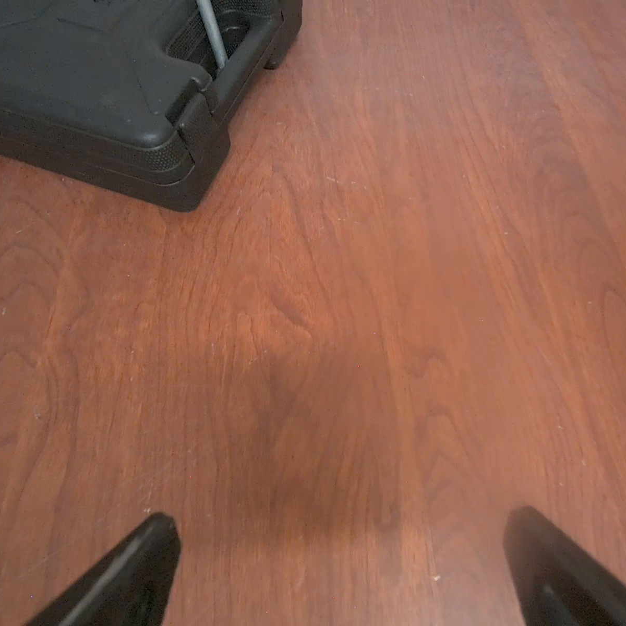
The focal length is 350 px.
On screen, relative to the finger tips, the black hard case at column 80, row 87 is higher.
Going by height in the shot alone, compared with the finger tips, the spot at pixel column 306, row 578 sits lower.
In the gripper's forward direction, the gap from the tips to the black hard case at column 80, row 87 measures 7.2 inches.
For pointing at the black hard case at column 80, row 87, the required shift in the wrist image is up.
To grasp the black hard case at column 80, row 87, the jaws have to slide left.
